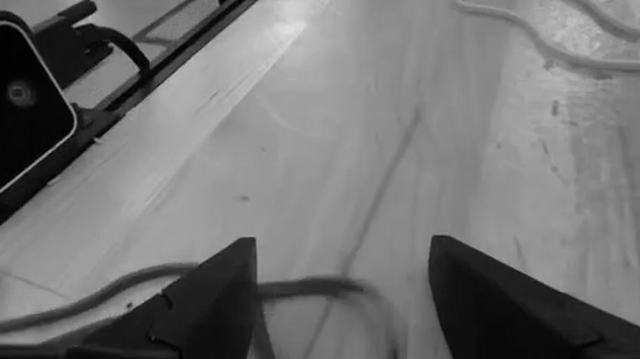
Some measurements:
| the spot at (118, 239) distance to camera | 15.1cm |
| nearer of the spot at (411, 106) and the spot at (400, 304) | the spot at (400, 304) |
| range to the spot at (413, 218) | 14.5cm |
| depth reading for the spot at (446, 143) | 16.6cm |
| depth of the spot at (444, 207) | 14.6cm |
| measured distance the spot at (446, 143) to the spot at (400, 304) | 6.8cm |
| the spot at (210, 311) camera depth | 6.8cm |
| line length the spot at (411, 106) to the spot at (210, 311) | 13.6cm |
